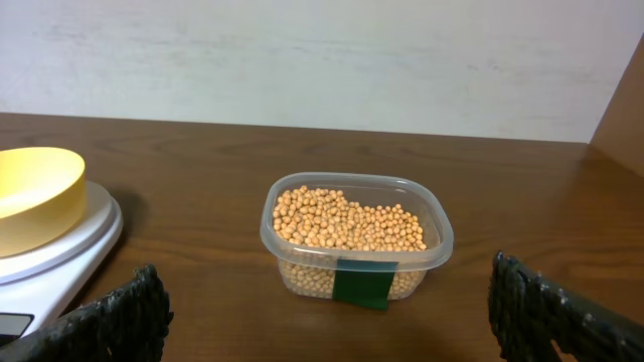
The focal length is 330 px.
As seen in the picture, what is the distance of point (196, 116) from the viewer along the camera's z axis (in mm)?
606

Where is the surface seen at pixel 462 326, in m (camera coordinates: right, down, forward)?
(0.124, 0.127, 0.279)

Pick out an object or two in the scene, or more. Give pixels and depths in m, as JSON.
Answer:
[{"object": "tub", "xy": [354, 180], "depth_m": 0.336}, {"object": "dark green label", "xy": [362, 284], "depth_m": 0.271}]

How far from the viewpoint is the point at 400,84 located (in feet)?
1.927

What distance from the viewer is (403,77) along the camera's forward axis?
1.906 ft

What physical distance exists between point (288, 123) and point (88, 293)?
1.376ft

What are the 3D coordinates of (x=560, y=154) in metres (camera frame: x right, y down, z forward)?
(0.452, -0.046, 0.603)

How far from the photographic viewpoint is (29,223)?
25.0 centimetres

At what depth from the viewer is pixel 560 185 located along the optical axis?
503 mm

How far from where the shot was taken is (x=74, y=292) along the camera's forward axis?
26.6 cm

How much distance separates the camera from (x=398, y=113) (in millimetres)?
614

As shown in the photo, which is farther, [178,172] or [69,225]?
[178,172]

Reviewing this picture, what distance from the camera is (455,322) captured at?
0.283 m

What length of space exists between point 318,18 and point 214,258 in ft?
1.341

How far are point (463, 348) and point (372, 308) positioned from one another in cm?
7.8

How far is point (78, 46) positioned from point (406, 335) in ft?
2.116

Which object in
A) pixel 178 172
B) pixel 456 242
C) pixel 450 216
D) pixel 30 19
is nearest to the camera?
pixel 456 242

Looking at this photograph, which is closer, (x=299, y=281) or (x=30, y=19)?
(x=299, y=281)
